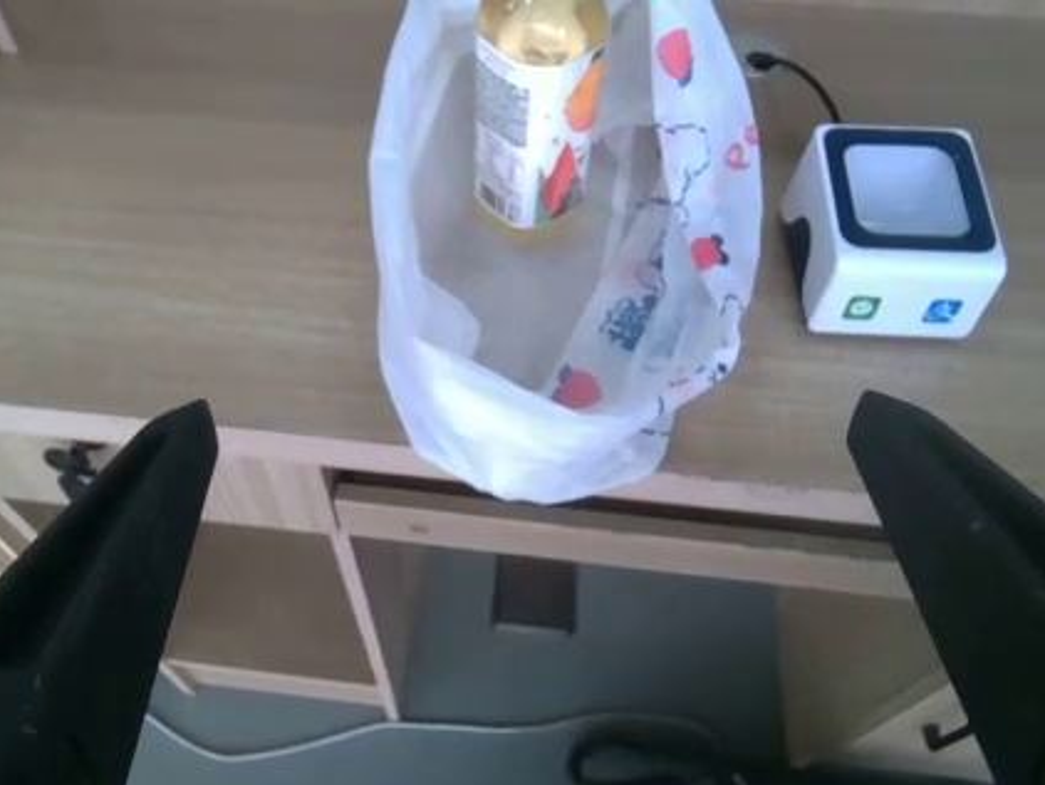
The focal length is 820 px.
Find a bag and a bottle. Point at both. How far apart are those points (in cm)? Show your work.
Bag: at (548, 342), depth ≈ 45.6 cm
Bottle: at (538, 125), depth ≈ 43.5 cm
Difference across the image ≈ 11.4 cm
Depth difference = 45.6 - 43.5 = 2.1 cm
Straight-line distance = sqrt(difference across the image^2 + depth difference^2) = sqrt(11.4^2 + 2.1^2) = 11.6 cm
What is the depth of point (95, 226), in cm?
51.4
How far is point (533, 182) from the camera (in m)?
0.466
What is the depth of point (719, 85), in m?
0.451
